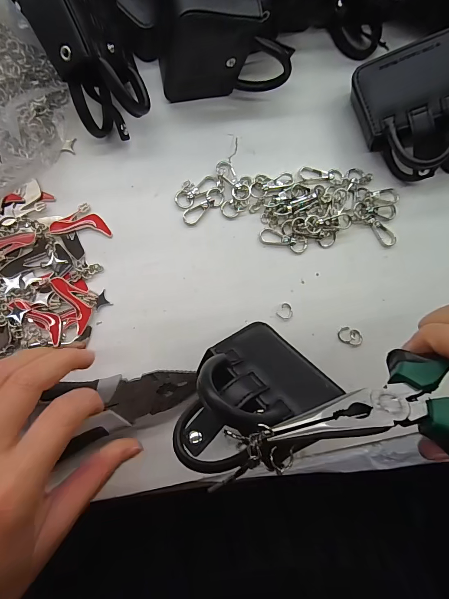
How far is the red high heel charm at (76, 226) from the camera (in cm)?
25.5
